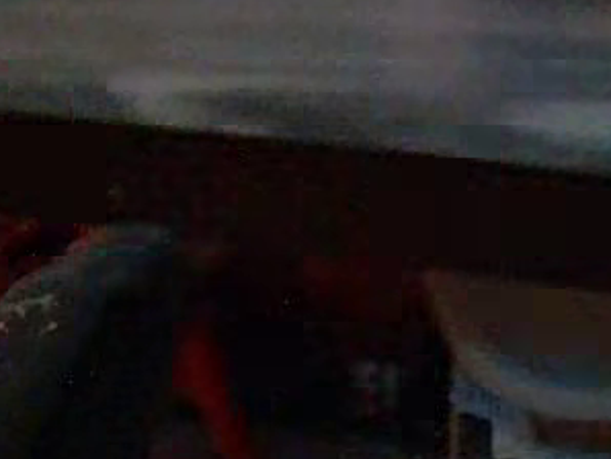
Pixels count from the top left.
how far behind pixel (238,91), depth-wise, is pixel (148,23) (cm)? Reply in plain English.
From the viewpoint, pixel (148,23) is farther than pixel (238,91) by approximately 4.8 cm.
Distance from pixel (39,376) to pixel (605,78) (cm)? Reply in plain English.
The vector from pixel (605,78) to pixel (39,376) has a length of 25.8 cm.
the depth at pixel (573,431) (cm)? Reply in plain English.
From where the picture was taken, pixel (573,431) is about 69.6 cm away.
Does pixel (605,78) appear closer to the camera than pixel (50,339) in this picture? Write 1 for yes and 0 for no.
0
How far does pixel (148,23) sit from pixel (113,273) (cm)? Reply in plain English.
Going straight from pixel (113,273) to pixel (148,23) covers 26.4 cm.
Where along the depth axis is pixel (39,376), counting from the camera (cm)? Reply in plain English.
Seen from the camera, pixel (39,376) lies at a depth of 6.8 cm.
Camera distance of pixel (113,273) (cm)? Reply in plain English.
Relative to the camera, pixel (113,273) sits at a depth of 8.3 cm.
